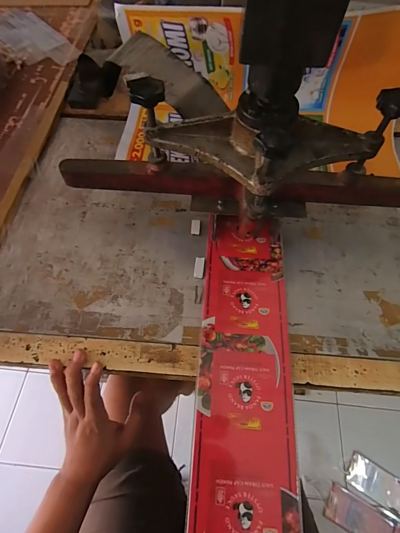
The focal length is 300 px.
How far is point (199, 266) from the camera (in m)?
0.40
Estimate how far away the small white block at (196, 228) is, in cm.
43.8
